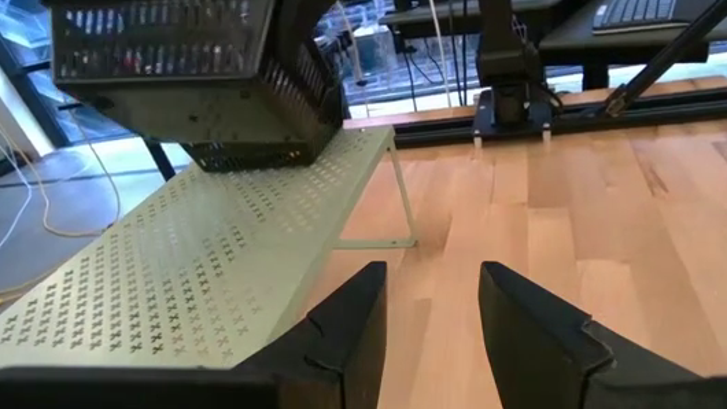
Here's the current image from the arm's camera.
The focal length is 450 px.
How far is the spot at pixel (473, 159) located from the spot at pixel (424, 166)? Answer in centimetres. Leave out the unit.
7.8

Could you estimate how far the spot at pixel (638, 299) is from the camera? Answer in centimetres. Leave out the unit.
37.9

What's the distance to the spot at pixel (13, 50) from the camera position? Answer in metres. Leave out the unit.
4.065

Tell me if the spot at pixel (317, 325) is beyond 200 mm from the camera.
No.

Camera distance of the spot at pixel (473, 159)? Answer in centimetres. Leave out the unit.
68.2

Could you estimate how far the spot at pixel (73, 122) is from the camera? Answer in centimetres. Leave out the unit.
435.3

